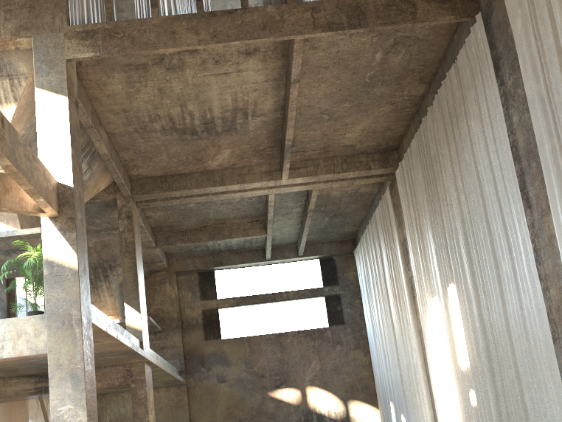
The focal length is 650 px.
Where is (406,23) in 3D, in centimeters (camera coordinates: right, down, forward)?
(240, -354, 1303)

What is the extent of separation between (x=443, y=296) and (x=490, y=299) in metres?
2.91

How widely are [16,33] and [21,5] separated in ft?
1.98

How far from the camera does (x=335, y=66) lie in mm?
15231

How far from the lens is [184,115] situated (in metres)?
16.4

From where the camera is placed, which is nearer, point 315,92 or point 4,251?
point 4,251

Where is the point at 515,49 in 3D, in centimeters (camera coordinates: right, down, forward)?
(405, -275, 1176)

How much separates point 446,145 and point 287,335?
14699 millimetres

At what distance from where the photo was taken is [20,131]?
13.9 metres

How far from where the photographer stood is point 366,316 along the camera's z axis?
26768 millimetres

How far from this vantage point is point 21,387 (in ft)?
57.3

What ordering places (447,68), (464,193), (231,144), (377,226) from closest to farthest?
(464,193) → (447,68) → (231,144) → (377,226)

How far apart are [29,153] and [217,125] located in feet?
24.0

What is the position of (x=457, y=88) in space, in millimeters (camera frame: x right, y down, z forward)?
(3719, -2553, 14224)

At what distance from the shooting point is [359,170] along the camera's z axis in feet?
65.5

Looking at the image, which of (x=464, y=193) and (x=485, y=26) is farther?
(x=464, y=193)

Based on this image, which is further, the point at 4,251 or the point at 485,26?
the point at 4,251

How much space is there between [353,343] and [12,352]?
18.6 meters

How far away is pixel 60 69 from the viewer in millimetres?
12485

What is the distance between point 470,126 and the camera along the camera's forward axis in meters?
13.6

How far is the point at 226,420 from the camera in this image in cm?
2635

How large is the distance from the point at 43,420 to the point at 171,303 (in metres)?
7.98

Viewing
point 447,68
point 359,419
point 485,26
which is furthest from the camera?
point 359,419
